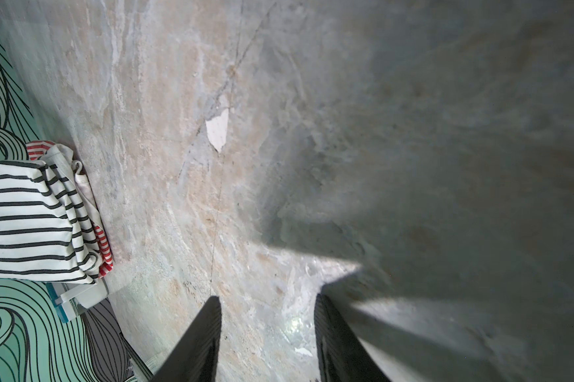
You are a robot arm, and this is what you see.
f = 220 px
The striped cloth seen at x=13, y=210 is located 15.0 in from the end effector's fingertips.
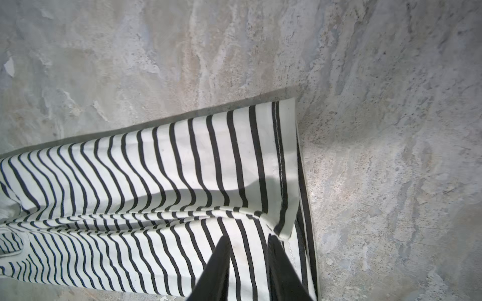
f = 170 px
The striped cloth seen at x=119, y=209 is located 7.0 in from the end effector's fingertips.
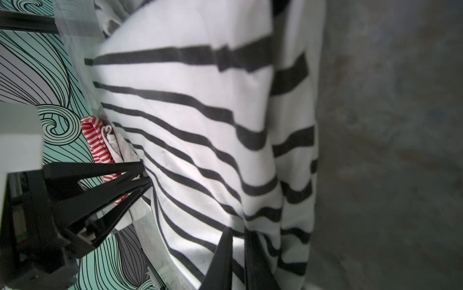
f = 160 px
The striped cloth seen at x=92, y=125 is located 14.7 in from the end effector's fingertips.
